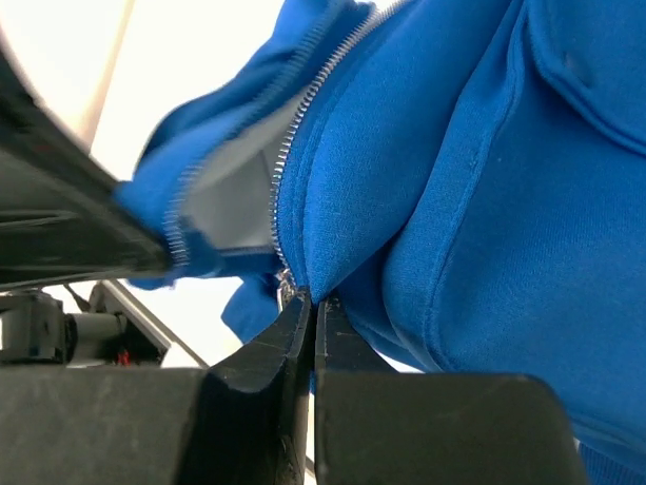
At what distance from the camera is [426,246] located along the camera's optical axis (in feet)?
0.517

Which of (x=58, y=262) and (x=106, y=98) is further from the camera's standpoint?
(x=106, y=98)

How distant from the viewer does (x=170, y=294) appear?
475 millimetres

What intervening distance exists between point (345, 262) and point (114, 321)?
1.509ft

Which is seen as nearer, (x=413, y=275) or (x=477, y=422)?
(x=477, y=422)

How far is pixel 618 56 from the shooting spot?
0.176 meters

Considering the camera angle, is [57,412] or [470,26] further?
[470,26]

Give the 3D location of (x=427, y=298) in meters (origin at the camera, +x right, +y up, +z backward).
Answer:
(0.039, -0.021, -0.152)

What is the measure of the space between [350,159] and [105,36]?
2.259 ft

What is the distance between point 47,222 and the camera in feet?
0.496

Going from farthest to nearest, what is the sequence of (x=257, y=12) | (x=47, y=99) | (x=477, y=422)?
(x=47, y=99)
(x=257, y=12)
(x=477, y=422)

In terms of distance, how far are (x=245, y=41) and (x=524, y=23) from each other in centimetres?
35.4

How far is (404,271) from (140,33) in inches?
25.66

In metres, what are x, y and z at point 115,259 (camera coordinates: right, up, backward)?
(-0.077, -0.006, -0.154)

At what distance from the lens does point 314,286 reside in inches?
5.45

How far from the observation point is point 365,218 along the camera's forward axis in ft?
0.490

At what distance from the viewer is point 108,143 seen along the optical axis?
0.641 m

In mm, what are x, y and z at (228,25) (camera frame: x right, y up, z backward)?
(-111, 253, -484)

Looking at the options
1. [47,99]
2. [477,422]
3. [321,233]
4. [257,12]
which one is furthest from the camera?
[47,99]

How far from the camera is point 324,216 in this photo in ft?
0.477

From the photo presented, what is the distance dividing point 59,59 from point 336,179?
0.676 metres

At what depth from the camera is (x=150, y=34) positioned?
608 mm

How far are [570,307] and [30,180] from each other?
0.213m
